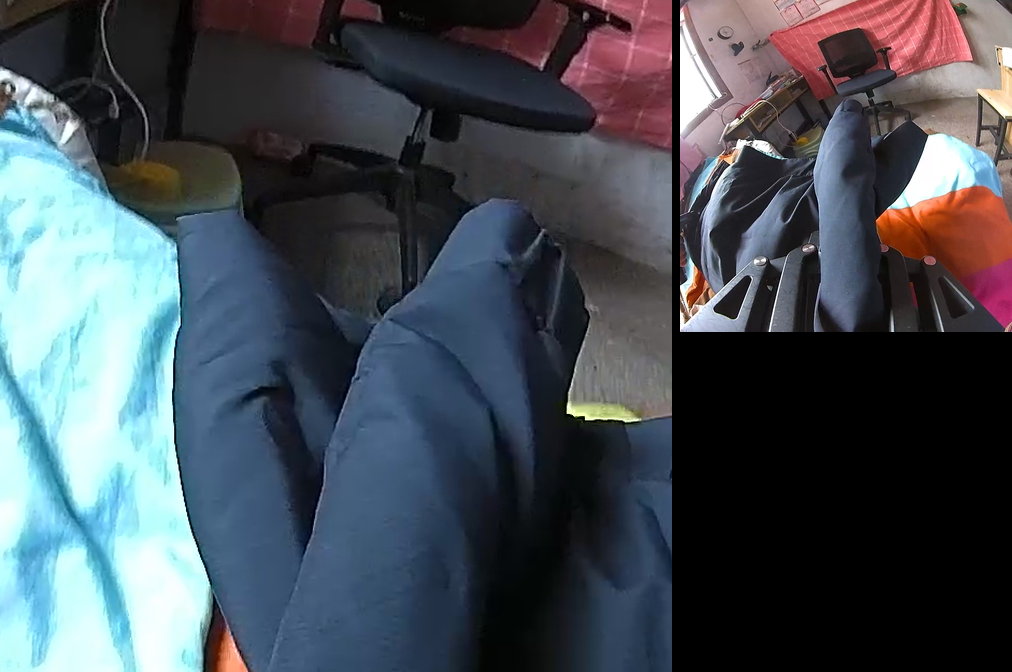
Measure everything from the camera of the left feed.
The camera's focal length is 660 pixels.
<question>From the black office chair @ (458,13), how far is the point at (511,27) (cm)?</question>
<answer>approx 12.9 cm</answer>
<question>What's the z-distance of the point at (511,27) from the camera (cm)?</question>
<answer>Looks like 140.3 cm.</answer>
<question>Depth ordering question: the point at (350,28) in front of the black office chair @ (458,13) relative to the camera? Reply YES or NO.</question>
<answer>YES</answer>
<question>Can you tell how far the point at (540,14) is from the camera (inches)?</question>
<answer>Its depth is about 54.8 in.</answer>
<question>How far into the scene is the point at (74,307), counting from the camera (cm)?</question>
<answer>The point at (74,307) sits about 34.5 cm away.</answer>
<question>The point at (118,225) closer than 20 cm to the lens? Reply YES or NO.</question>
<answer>NO</answer>
